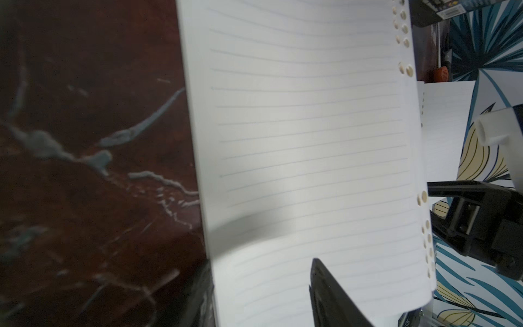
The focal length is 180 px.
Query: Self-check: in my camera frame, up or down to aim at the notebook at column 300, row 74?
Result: Up
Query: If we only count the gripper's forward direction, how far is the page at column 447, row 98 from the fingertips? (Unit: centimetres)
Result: 26.9cm
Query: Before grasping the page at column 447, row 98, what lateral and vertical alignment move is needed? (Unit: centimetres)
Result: Right by 32.6cm, up by 3.8cm
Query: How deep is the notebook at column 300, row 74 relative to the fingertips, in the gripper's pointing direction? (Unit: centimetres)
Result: 5.9cm
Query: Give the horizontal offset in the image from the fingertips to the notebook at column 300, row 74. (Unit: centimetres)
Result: Right by 2.4cm
